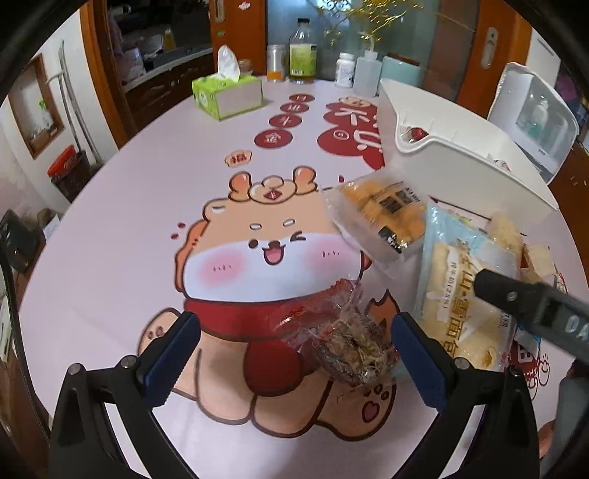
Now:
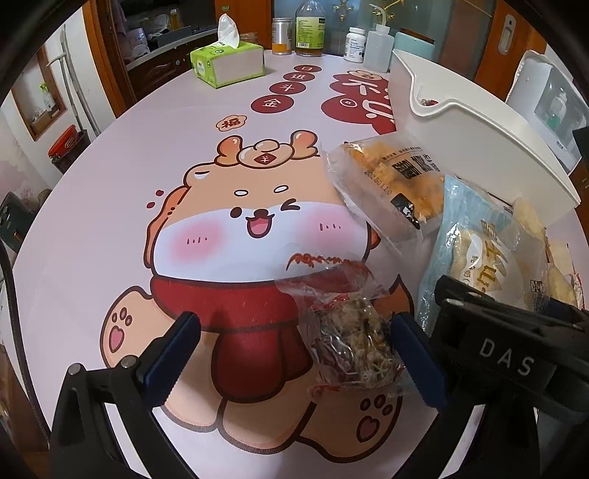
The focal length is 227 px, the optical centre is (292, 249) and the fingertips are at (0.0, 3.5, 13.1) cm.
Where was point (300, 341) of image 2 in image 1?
[312, 345]
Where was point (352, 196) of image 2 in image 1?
[347, 228]
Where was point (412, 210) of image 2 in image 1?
[395, 239]
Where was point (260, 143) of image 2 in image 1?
[267, 179]
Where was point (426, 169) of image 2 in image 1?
[407, 202]
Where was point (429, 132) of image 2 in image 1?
[412, 165]
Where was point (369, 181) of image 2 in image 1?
[360, 216]
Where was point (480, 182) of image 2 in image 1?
[460, 203]
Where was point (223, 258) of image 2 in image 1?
[246, 282]
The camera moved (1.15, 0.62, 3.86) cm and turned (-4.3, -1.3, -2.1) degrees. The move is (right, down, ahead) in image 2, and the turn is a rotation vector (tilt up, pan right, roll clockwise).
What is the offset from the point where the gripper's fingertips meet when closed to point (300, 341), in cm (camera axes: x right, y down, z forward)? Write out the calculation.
Match in image 1: (312, 345)
Lens distortion: too large to triangulate
Depth ≈ 12.3 cm
Right of the camera ≈ 0.5 cm
Down from the camera ≈ 5.3 cm
From the fingertips = (right, down, depth) − fingertips = (0.5, 5.3, 12.3) − (0.0, 3.5, 13.1) = (0.5, 1.8, -0.8) cm
Would closing now pinch that exact spot? maybe
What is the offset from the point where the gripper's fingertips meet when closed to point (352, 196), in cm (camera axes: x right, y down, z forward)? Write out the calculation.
Match in image 1: (347, 228)
Lens distortion: too large to triangulate
Depth ≈ 14.1 cm
Right of the camera ≈ 3.9 cm
Down from the camera ≈ -3.5 cm
From the fingertips = (right, down, depth) − fingertips = (3.9, -3.5, 14.1) − (0.0, 3.5, 13.1) = (3.9, -7.0, 1.0) cm
Would closing now pinch that exact spot? no
